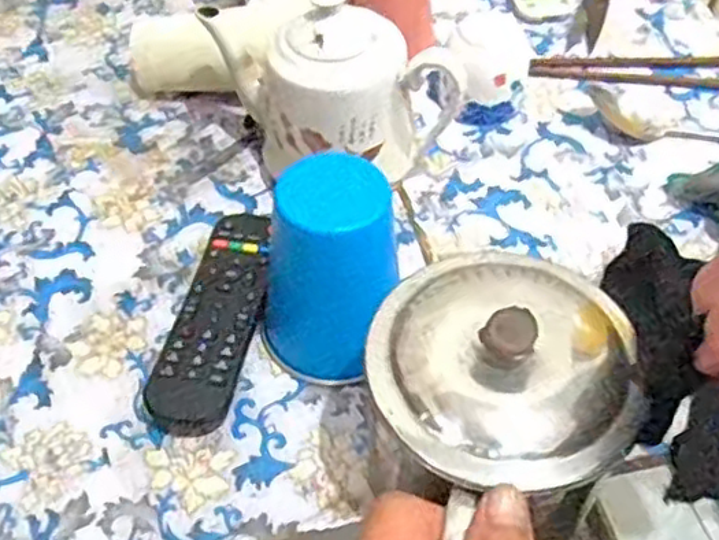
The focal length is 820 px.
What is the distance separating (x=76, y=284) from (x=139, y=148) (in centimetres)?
12.4

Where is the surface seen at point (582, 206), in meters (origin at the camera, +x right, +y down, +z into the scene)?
(0.144, -0.041, 0.533)

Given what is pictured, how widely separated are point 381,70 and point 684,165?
0.224 meters

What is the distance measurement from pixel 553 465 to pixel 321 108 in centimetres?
25.3

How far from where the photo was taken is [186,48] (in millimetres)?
567

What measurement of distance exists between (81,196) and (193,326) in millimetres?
153

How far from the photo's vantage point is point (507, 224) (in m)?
0.519

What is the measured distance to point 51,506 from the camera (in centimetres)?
39.2

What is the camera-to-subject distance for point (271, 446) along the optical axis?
0.417 meters

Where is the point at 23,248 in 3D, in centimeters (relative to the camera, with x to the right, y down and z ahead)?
(-20.8, -1.3, 50.2)

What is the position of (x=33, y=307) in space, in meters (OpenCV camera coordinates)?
(-0.190, 0.022, 0.472)

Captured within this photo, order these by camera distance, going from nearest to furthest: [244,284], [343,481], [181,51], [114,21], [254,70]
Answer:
[343,481] < [244,284] < [254,70] < [181,51] < [114,21]

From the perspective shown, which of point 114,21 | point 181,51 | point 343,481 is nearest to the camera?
point 343,481

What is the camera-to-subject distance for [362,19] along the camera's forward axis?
18.79 inches

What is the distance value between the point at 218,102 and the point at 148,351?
0.217 meters

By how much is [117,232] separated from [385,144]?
6.99 inches

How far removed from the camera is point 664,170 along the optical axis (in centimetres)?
54.9

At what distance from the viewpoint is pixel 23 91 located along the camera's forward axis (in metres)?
0.604

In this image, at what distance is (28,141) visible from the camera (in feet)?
1.866

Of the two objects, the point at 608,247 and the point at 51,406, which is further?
the point at 608,247

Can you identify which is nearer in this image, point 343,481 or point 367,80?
point 343,481

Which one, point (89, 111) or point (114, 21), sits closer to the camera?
point (89, 111)

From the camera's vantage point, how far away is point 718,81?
0.612 meters
